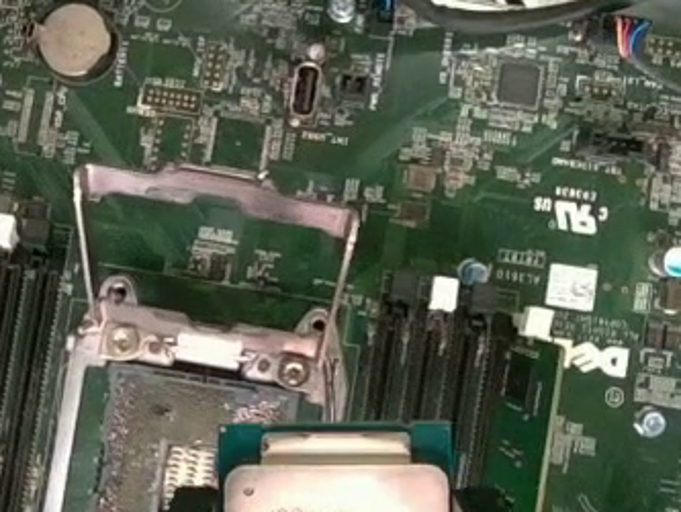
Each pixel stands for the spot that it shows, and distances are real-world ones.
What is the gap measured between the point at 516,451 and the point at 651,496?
0.163 ft

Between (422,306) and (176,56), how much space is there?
95 mm

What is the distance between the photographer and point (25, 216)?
0.217m

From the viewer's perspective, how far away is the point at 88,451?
219mm

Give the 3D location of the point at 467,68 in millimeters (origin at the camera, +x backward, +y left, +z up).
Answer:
(-225, -35, 52)

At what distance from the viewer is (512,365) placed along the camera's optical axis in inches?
8.42

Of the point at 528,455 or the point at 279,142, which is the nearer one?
the point at 528,455

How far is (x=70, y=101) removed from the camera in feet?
0.718

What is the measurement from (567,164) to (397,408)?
0.081 metres

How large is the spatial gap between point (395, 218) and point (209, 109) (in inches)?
2.34

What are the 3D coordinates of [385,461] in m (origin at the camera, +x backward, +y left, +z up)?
(-0.159, -0.008, -0.039)

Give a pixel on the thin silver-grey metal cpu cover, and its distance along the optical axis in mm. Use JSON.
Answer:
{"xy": [215, 191], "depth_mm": 219}

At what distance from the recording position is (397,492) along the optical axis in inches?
6.19

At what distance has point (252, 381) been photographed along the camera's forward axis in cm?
21.8

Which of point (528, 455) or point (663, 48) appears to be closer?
point (528, 455)

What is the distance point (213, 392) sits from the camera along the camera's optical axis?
0.217m

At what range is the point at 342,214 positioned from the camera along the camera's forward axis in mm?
221
